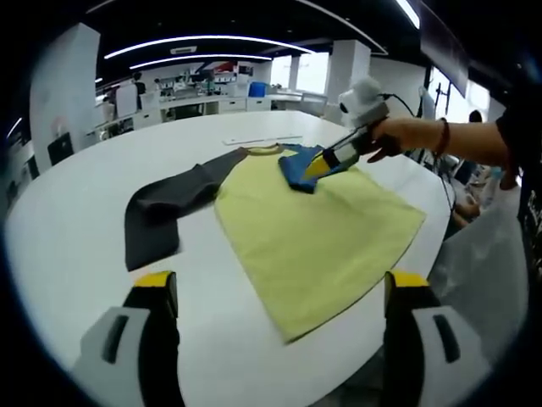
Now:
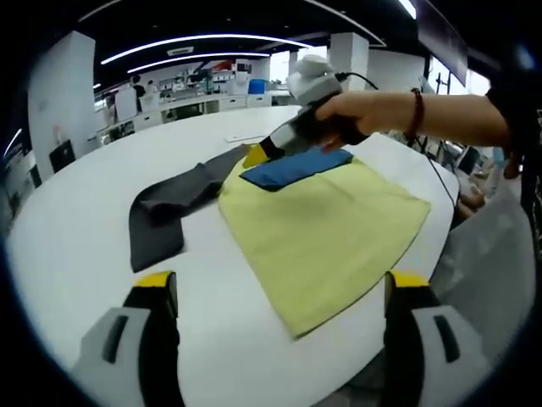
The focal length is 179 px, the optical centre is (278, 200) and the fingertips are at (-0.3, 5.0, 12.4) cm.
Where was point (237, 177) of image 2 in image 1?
[234, 180]
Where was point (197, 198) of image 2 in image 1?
[194, 200]
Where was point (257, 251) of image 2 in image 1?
[252, 254]
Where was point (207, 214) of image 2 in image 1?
[203, 215]
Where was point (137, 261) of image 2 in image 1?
[132, 260]
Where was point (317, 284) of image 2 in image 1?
[312, 288]
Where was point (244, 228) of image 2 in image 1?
[240, 231]
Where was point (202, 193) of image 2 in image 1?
[199, 195]
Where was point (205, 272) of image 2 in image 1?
[201, 274]
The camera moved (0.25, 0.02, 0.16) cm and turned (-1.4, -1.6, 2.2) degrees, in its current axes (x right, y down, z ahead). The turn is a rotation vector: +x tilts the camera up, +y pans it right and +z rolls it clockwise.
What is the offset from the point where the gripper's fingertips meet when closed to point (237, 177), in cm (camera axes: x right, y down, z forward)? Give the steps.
Same point in image 1: (234, 180)
Lens distortion: small
With the camera's turn undone = (234, 180) rotated by (1.4, 1.6, -2.2) degrees = (238, 177)
Disparity in x = 238 − 237 = 1 px, too small to triangulate
Estimated depth ≈ 34.5 cm
Right of the camera ≈ -8.1 cm
Down from the camera ≈ -4.4 cm
Offset = (right, down, depth) − fingertips = (-8.1, -4.4, 34.5) − (-0.3, 5.0, 12.4) = (-7.8, -9.4, 22.1) cm
Would the fingertips close on that exact spot? no
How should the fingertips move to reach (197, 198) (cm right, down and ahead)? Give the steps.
Same point in image 1: (194, 200)
Lens distortion: small
With the camera's turn undone = (194, 200) rotated by (1.4, 1.6, -2.2) degrees = (200, 199)
Disparity in x = 200 − 197 = 3 px, too small to triangulate
Estimated depth ≈ 27.4 cm
Right of the camera ≈ -13.3 cm
Down from the camera ≈ -0.2 cm
Offset = (right, down, depth) − fingertips = (-13.3, -0.2, 27.4) − (-0.3, 5.0, 12.4) = (-13.0, -5.2, 15.0) cm
Would the fingertips close on that exact spot? no
